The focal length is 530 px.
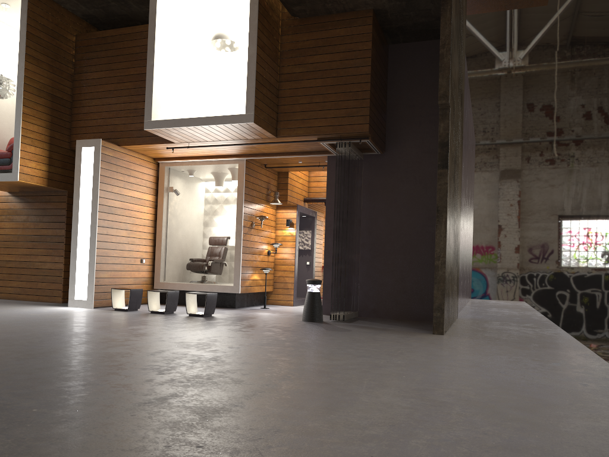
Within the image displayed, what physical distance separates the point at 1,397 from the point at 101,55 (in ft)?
28.8

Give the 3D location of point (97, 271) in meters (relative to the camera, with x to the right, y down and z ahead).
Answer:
(-3.76, 0.31, 9.59)

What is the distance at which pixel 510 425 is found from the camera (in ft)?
9.77

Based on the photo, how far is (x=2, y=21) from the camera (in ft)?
34.8

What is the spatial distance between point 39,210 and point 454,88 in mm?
8229

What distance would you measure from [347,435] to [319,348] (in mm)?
2982

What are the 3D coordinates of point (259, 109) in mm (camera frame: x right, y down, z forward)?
(-706, -2281, 8288)

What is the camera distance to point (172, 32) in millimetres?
9202

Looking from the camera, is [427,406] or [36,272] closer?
[427,406]

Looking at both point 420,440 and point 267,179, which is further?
point 267,179

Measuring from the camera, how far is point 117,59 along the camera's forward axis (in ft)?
33.2

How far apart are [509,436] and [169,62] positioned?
27.5ft

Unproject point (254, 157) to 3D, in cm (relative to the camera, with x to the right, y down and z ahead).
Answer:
(-97, -190, 1034)

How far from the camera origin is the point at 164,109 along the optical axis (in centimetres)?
903

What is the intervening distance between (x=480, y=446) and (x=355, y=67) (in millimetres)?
7146

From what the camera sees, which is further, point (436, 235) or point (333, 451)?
point (436, 235)

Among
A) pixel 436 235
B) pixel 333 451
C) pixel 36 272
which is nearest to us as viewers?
pixel 333 451

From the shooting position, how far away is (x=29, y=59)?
9.48 meters

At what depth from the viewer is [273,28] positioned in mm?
8740

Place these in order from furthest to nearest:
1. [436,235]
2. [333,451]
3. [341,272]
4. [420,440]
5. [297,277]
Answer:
[297,277] > [341,272] > [436,235] > [420,440] > [333,451]

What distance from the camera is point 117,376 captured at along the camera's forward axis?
12.8ft

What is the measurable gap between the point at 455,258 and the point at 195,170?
19.1ft

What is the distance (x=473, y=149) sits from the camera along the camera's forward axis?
58.2 ft
